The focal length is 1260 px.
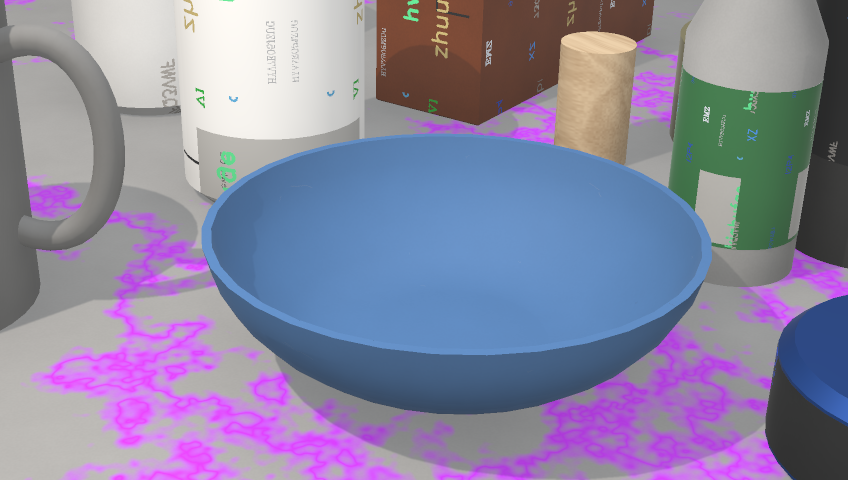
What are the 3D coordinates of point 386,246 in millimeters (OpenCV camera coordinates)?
(-14, 2, 456)

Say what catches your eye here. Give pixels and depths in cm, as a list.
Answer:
- cylinder (595, 93): 53.7 cm

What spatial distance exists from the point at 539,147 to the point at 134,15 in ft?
0.726

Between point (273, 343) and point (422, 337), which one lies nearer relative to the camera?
point (273, 343)

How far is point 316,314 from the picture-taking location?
0.421 m

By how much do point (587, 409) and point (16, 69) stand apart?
1.340 feet

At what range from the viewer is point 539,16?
621mm

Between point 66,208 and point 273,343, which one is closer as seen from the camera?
point 273,343

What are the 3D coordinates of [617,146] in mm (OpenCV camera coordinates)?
(85, -41, 551)

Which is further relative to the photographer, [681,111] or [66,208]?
[66,208]

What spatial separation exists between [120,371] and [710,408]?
0.604 feet

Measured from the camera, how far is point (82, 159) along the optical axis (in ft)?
1.817

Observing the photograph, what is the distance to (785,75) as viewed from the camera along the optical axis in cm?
42.4

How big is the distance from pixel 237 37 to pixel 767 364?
0.223 m

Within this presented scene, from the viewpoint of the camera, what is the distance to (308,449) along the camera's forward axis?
36.3cm

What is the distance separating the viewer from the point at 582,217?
0.450 meters

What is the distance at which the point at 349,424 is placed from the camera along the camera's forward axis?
0.374 metres

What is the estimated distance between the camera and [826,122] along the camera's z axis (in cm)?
46.0
